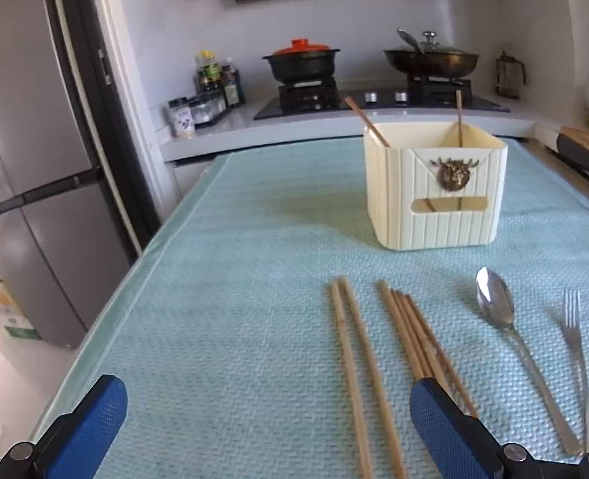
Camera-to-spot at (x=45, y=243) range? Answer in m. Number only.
0.982

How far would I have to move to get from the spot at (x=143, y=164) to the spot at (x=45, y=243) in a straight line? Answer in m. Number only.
0.567

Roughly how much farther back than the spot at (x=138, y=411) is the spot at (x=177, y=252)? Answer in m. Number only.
0.215

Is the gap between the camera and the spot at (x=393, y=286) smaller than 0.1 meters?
No

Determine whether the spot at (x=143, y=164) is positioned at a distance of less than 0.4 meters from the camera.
No

